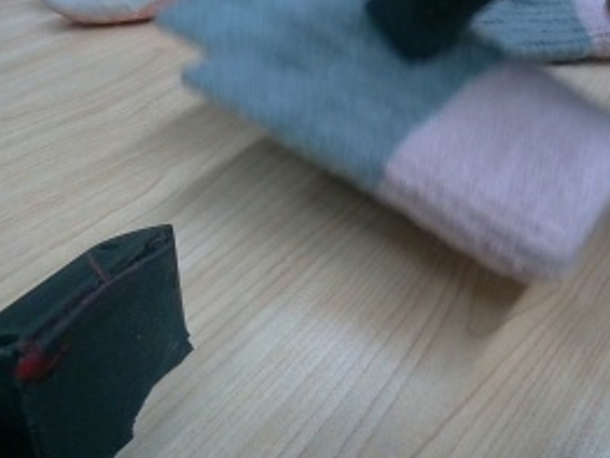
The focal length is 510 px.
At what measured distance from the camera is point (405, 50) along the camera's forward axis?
0.478ft

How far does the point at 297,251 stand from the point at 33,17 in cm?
26.4

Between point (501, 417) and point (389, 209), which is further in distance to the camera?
point (389, 209)

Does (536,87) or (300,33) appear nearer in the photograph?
(536,87)

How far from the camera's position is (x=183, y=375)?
5.48 inches

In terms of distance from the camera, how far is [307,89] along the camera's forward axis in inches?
5.88

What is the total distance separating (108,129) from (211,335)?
0.406 feet

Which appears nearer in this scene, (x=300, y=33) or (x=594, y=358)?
(x=594, y=358)

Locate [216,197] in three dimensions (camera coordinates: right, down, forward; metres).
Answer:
(-0.031, -0.011, 0.191)

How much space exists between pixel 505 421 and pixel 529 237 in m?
0.046

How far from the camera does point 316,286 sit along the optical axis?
0.511 ft

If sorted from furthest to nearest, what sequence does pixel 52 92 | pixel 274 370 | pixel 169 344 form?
pixel 52 92
pixel 274 370
pixel 169 344

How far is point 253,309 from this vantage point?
0.499ft

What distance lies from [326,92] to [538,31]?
0.156 m

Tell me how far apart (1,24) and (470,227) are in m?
0.319

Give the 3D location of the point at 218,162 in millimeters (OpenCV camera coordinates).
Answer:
(-33, -26, 206)

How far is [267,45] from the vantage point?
0.163 meters

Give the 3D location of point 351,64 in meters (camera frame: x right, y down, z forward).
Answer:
(0.014, -0.049, 0.151)

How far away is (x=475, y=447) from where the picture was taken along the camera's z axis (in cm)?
11.5

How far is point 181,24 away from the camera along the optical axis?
17.5cm

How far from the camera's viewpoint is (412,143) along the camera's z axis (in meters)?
0.134

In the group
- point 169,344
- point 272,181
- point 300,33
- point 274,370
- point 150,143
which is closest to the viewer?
point 169,344
